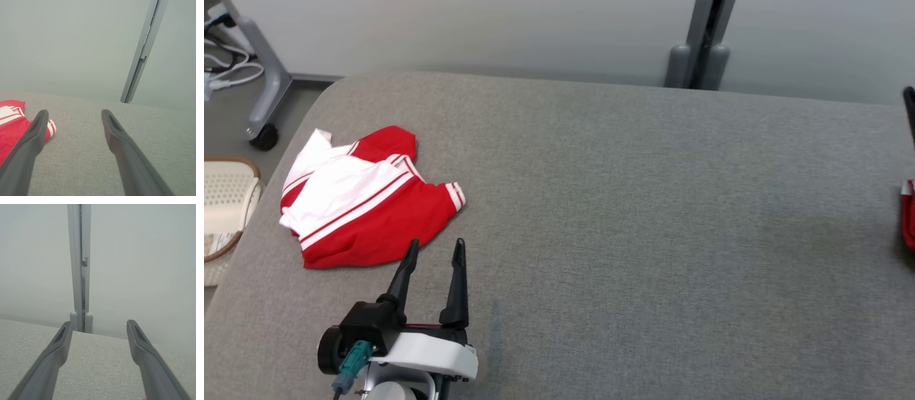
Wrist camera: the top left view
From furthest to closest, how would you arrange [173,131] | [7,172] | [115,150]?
[173,131], [115,150], [7,172]

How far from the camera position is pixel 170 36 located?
66.8 centimetres

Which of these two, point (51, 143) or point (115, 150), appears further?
point (51, 143)

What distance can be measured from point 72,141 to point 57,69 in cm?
51.8

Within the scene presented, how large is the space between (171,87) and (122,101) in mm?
266

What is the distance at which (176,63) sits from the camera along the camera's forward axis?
2.379 ft

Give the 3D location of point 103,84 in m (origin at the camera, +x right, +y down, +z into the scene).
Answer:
(0.029, -0.068, 0.739)

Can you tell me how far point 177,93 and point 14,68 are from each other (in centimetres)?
89.3

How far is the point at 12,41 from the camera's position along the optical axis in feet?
1.972

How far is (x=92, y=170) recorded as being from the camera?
0.670 feet

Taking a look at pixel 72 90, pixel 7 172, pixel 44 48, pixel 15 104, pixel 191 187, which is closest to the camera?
pixel 7 172

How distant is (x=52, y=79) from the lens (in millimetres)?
699

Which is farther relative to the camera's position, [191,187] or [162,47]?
[162,47]

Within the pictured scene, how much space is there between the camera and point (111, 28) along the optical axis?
629 millimetres

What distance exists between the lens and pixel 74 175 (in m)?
0.192

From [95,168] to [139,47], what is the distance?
0.616 metres

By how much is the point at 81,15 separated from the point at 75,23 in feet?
0.131

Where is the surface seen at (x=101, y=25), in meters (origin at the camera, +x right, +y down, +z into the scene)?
(0.016, -0.324, 0.619)

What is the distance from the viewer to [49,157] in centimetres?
20.7

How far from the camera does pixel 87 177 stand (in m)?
0.193

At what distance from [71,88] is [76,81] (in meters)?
0.048

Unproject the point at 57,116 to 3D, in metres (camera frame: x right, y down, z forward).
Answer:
(-0.097, 0.045, 0.312)

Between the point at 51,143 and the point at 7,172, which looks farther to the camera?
the point at 51,143
